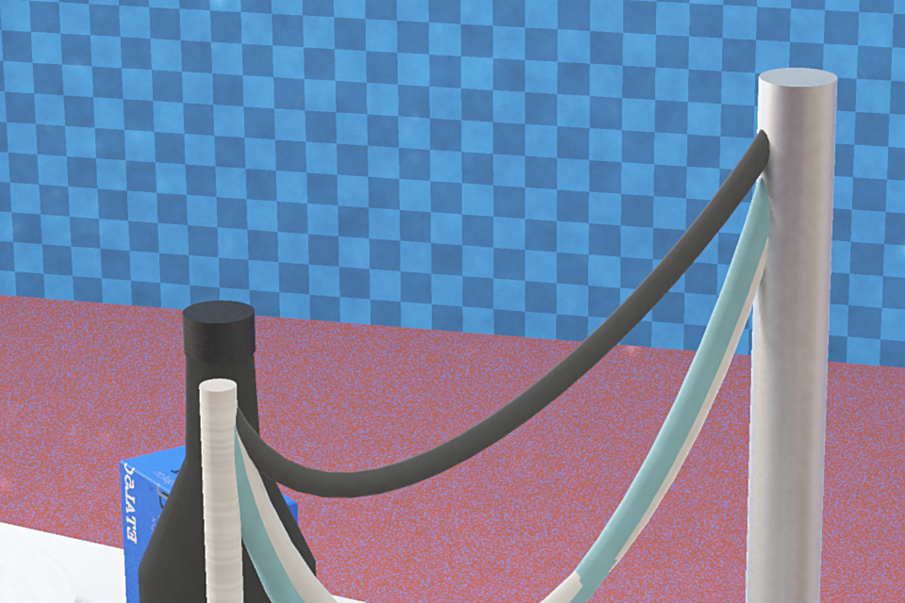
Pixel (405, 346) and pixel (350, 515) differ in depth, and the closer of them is pixel (350, 515).
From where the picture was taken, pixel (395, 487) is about 3.3 ft away.
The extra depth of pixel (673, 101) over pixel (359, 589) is 2.4 ft.
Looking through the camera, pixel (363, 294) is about 15.8 ft away.
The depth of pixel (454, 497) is 13.5 ft.
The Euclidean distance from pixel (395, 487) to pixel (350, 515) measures 10.1 ft.
